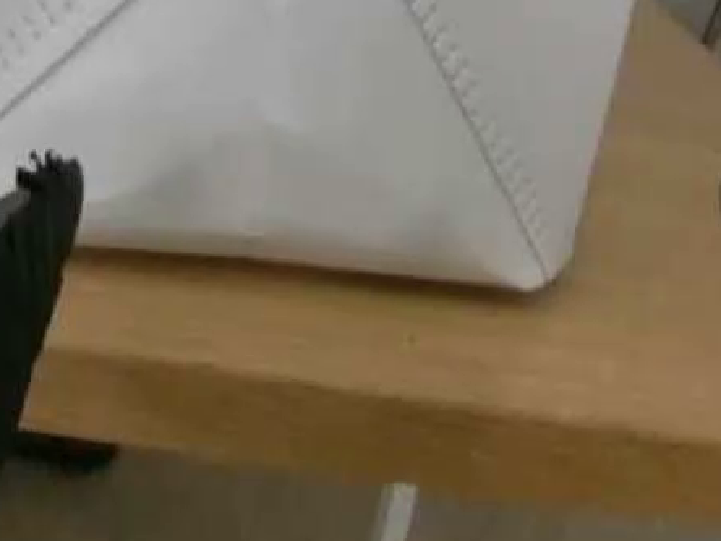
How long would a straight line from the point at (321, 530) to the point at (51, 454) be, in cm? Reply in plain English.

As the crow flies, the point at (321, 530) to the point at (51, 454) is 42.5cm.

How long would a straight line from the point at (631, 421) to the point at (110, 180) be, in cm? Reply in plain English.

As the crow flies, the point at (631, 421) to the point at (110, 180) is 14.8cm.

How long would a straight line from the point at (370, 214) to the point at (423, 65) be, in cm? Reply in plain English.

As the crow flies, the point at (370, 214) to the point at (423, 65) is 3.5cm.

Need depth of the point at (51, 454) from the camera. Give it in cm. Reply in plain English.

Along the camera's viewing axis, the point at (51, 454) is 121.4cm out.

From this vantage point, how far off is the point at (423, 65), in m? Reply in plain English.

Relative to the camera, the point at (423, 65) sits at a depth of 0.208m.

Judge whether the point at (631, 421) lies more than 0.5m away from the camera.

No.

